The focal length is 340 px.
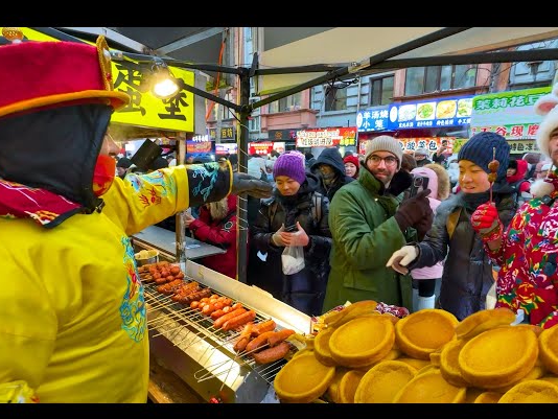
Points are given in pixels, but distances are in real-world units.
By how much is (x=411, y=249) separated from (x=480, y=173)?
0.96m

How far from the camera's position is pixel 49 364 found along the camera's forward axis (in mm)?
1052

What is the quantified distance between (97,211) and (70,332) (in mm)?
430

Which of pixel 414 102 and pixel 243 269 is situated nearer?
pixel 243 269

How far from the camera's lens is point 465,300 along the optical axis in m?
3.06

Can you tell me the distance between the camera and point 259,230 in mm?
3839

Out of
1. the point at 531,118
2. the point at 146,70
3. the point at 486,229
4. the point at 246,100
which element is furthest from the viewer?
the point at 531,118

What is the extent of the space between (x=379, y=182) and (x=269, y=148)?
2084cm

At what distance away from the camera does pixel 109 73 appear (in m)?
1.22

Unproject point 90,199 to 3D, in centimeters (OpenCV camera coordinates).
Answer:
(-65, -4, 116)

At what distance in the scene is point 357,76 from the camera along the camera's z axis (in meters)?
2.60

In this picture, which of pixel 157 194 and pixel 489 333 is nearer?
pixel 489 333

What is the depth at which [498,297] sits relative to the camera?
2.23m

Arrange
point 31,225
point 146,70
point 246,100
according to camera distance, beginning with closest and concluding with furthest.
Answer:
point 31,225 → point 146,70 → point 246,100

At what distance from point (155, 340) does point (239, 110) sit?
7.43 feet

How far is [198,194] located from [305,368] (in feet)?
3.94

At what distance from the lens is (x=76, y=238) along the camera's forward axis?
1064 mm

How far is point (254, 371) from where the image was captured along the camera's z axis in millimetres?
1796

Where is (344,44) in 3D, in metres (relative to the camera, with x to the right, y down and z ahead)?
(0.49, -1.23, 2.57)

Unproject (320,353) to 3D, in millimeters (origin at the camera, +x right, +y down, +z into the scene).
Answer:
(172, 604, 1417)

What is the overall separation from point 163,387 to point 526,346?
1.98 m

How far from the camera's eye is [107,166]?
130 cm
